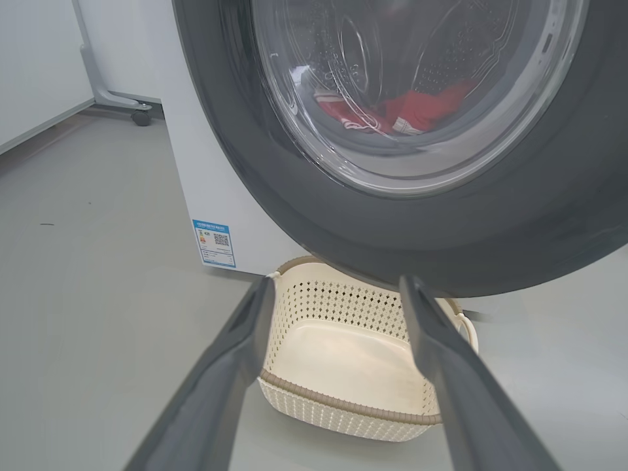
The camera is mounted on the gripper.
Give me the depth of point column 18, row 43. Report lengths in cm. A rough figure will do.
Point column 18, row 43 has a depth from the camera of 69 centimeters.
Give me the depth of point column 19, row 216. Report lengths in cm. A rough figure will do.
Point column 19, row 216 has a depth from the camera of 61 centimeters.
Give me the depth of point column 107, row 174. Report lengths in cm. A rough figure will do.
Point column 107, row 174 has a depth from the camera of 74 centimeters.
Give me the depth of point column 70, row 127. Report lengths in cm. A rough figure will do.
Point column 70, row 127 has a depth from the camera of 85 centimeters.
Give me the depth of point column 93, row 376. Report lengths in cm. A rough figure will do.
Point column 93, row 376 has a depth from the camera of 44 centimeters.
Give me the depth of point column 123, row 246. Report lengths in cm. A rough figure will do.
Point column 123, row 246 has a depth from the camera of 61 centimeters.
